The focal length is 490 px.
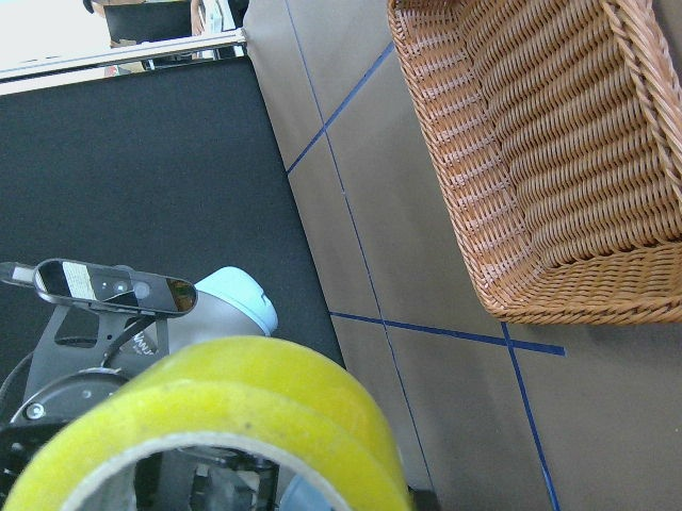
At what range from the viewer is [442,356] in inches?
30.14

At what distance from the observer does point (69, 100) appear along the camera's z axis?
121.5 cm

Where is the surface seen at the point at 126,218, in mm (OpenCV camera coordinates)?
(-540, -88, 1233)

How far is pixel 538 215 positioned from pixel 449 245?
0.652 feet

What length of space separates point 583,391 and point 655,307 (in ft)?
0.692

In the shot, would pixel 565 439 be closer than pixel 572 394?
No

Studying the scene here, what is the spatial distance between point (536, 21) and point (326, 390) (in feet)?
1.256

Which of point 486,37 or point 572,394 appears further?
point 572,394

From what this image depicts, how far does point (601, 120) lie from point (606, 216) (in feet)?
0.243

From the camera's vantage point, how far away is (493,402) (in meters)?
0.659

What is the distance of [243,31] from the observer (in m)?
1.313

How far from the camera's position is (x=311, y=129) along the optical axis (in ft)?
3.429

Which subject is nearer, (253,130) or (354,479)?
(354,479)

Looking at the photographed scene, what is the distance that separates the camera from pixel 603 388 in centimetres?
46.0

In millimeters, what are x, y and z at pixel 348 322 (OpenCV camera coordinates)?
(16, 165, 1194)

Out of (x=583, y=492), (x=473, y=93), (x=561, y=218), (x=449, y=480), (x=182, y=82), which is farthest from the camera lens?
(x=182, y=82)

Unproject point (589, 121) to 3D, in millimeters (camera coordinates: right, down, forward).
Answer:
(191, -102, 379)

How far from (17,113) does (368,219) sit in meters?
0.919

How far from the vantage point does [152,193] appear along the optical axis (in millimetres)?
1255

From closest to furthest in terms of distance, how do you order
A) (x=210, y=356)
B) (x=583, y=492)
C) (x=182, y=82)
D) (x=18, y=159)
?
(x=210, y=356) < (x=583, y=492) < (x=18, y=159) < (x=182, y=82)

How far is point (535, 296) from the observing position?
1.476 feet

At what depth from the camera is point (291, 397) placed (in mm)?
123

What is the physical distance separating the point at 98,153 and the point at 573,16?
3.817 ft
